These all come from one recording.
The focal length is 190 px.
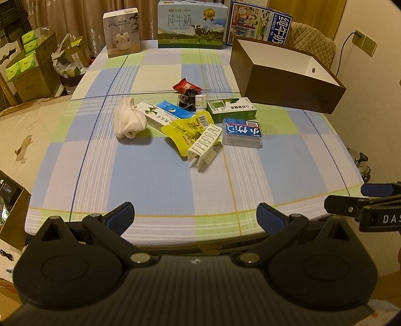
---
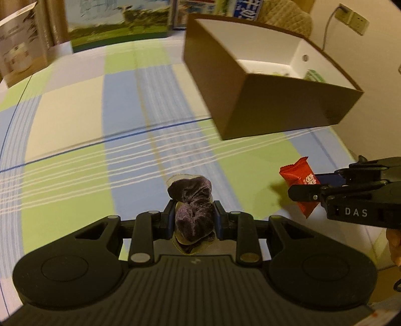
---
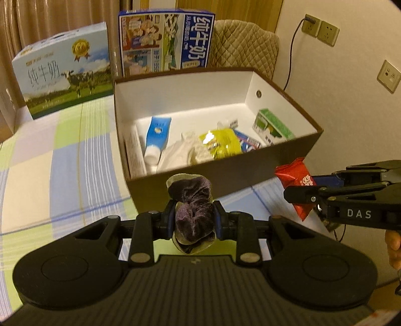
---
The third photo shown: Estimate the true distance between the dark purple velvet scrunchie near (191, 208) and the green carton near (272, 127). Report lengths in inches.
12.3 inches.

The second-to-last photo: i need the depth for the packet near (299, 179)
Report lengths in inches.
7.4 inches.

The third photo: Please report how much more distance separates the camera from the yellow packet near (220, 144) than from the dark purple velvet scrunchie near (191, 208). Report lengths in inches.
8.3 inches.

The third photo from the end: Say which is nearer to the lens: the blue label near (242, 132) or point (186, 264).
Point (186, 264).

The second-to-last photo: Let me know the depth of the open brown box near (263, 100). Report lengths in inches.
8.7 inches.

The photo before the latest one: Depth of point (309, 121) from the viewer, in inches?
12.0 inches.

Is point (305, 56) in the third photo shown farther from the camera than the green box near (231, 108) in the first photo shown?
Yes.

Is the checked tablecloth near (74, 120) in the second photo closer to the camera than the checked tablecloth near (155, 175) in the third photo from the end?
Yes.

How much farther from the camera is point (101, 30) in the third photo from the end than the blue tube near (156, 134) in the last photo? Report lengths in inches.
32.4 inches.

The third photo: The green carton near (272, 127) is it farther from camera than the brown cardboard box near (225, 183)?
Yes.

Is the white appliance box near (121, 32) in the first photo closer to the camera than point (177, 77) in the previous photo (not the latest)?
No.

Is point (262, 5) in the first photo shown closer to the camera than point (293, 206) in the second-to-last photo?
No.

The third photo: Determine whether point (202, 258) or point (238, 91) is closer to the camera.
Point (202, 258).

